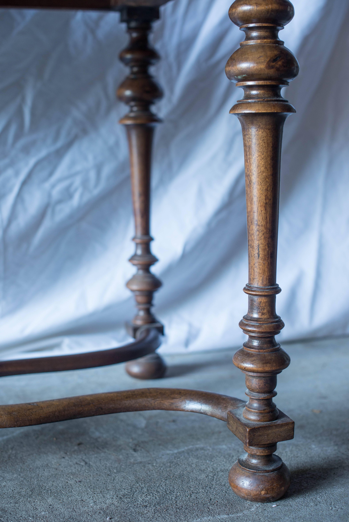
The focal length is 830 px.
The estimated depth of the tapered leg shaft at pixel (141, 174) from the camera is 4.4 ft.
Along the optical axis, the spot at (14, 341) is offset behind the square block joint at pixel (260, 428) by 2.0 ft.
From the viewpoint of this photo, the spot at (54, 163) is 5.2 ft away.
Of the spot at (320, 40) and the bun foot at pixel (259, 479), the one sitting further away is the spot at (320, 40).
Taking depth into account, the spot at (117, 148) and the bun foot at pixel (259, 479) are 2.8 ft apart.
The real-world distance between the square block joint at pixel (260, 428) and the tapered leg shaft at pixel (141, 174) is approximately 1.8 ft.
